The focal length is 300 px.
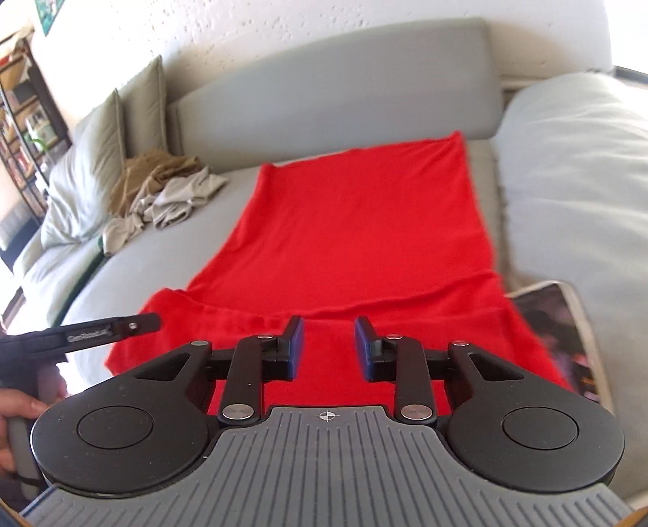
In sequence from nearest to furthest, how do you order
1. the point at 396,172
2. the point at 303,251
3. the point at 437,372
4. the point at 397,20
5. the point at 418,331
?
the point at 437,372, the point at 418,331, the point at 303,251, the point at 396,172, the point at 397,20

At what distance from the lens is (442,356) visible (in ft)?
0.296

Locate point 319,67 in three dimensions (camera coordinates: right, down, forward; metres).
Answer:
(-0.026, -0.404, 0.559)

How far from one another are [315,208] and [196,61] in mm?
737

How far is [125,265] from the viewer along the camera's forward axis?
0.523 m

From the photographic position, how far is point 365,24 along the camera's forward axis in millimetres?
555

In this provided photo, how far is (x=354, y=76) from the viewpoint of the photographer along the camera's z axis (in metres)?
0.538

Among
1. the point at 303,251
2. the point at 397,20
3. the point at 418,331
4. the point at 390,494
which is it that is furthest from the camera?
the point at 397,20

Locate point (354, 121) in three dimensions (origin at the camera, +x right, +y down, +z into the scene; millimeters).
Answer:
(46, -275, 574)

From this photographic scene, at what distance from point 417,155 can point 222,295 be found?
370 mm

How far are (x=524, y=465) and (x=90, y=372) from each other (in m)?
0.485

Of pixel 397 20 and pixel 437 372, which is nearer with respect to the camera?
pixel 437 372

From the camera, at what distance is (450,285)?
0.250m

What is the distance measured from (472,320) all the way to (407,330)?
0.051 meters

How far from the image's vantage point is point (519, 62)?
1.576 ft

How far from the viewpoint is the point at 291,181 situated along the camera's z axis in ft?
1.776

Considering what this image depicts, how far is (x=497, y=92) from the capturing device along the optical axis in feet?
1.444

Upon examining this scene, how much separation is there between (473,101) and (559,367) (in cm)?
48.2

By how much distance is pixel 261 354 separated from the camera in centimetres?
8.6

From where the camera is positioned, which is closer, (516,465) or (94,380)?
(516,465)

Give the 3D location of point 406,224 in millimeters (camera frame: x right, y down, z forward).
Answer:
(90, -39, 356)

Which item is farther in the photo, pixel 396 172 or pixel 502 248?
pixel 396 172

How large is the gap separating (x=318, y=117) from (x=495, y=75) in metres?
0.377
